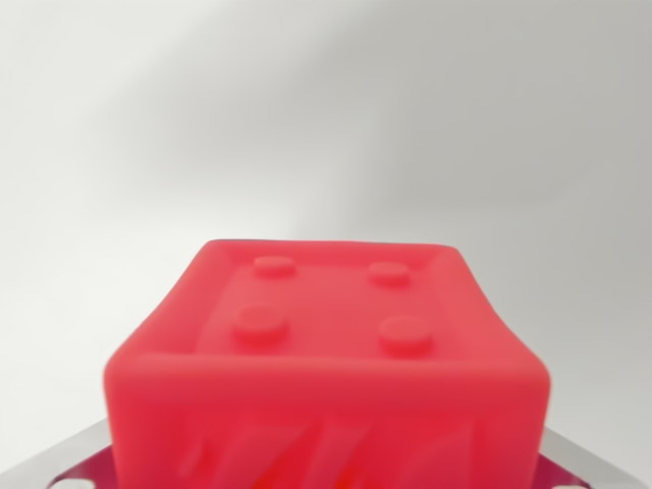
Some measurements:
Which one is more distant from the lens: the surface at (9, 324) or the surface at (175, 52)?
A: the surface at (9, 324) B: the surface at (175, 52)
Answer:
A: the surface at (9, 324)
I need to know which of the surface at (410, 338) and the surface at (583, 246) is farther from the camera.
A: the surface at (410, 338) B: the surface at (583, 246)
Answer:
B: the surface at (583, 246)
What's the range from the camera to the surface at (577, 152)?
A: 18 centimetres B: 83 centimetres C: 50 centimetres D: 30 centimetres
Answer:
A: 18 centimetres
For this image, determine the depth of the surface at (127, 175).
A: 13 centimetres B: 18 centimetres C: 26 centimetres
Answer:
B: 18 centimetres
